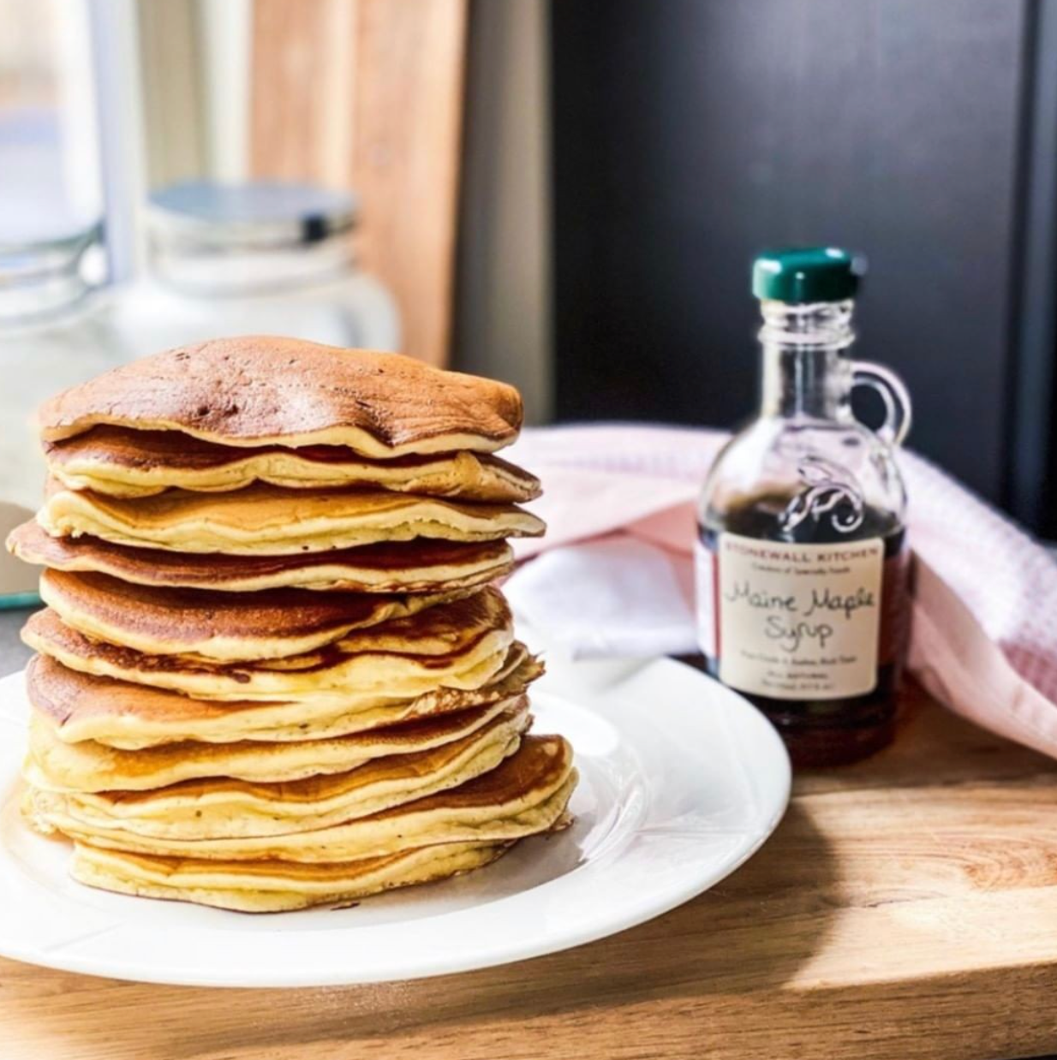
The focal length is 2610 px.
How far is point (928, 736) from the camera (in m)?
0.833
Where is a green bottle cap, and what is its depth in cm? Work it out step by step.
Pixel: (807, 275)
Edge pixels: (753, 276), (865, 270)
Size in pixels = sqrt((865 - 753)**2 + (276 - 270)**2) = 112 px
Physical size ~ 3.4 cm
Depth = focal length * physical size / size in pixels = 2610 * 3.4 / 112 = 79.2 cm
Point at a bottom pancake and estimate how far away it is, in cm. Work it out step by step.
Pixel: (273, 874)
Edge pixels: (74, 878), (509, 846)
Size in pixels = sqrt((509 - 74)**2 + (878 - 846)**2) = 436 px
Physical size ~ 11.6 cm
Depth = focal length * physical size / size in pixels = 2610 * 11.6 / 436 = 69.4 cm
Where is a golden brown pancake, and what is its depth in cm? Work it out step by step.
Pixel: (391, 829)
Edge pixels: (44, 829), (570, 795)
Size in pixels = sqrt((570 - 44)**2 + (829 - 795)**2) = 527 px
Physical size ~ 14.3 cm
Depth = focal length * physical size / size in pixels = 2610 * 14.3 / 527 = 70.8 cm
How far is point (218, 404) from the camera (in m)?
0.681
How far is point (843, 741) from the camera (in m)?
0.810
